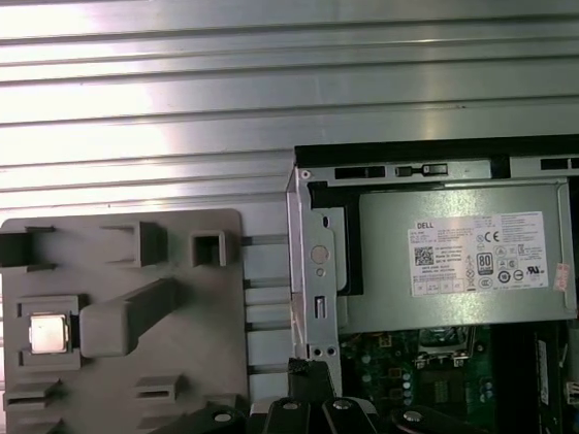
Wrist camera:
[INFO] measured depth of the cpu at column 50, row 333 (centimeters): 35.4
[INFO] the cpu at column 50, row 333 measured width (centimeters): 3.4
